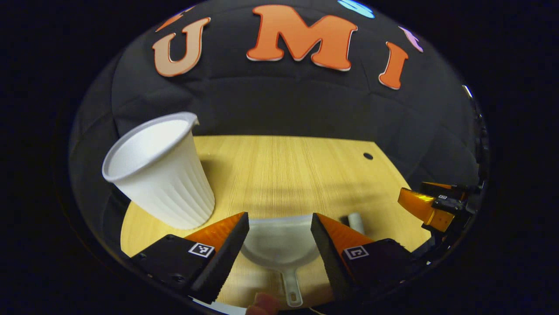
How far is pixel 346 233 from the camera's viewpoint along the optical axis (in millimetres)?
91

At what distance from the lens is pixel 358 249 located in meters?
0.060
